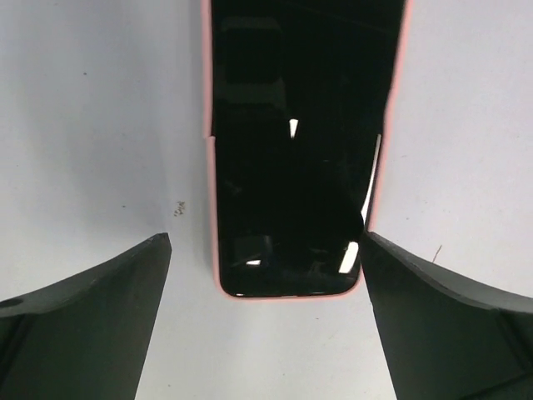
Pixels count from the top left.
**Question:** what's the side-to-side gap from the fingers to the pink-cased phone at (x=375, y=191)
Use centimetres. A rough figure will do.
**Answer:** 5 cm to the right

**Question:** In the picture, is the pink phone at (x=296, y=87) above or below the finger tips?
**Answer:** above

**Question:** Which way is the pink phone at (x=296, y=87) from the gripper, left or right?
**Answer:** right

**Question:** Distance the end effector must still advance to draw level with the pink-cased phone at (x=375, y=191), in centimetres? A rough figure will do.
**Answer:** approx. 2 cm

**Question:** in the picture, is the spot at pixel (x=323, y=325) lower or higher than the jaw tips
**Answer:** lower

